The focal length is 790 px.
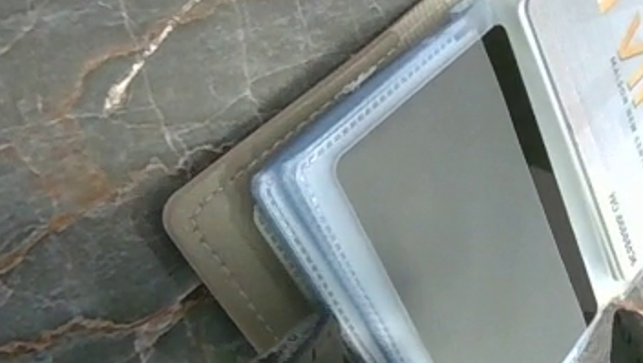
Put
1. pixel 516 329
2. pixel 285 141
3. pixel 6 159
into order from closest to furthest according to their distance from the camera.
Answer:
pixel 6 159 → pixel 285 141 → pixel 516 329

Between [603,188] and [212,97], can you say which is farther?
[603,188]

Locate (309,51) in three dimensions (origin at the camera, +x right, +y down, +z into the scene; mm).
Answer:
(-1, -24, 153)

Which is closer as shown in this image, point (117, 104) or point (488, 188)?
point (117, 104)

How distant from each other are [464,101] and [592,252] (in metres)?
0.060

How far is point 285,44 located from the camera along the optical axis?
0.151 metres

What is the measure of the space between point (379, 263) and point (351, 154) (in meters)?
0.022

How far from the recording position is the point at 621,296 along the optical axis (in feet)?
0.727

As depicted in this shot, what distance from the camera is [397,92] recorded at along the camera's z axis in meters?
0.149

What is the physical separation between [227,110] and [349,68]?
0.026 metres

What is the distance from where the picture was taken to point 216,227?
0.142 meters

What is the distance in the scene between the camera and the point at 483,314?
16.8 cm

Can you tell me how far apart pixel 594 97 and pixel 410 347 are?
0.077 metres

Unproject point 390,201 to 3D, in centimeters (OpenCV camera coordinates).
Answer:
(1.3, 0.4, 15.0)

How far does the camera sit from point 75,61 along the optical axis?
0.131m

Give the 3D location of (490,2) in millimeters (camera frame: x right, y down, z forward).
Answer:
(36, -38, 165)

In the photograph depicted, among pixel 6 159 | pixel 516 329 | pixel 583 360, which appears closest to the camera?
pixel 6 159

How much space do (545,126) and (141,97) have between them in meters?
0.087

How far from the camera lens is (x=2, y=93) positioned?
12.6 centimetres

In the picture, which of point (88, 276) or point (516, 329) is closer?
point (88, 276)

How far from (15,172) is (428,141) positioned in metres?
0.071

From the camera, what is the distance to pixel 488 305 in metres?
0.169

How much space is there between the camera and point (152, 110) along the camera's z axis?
0.138 meters
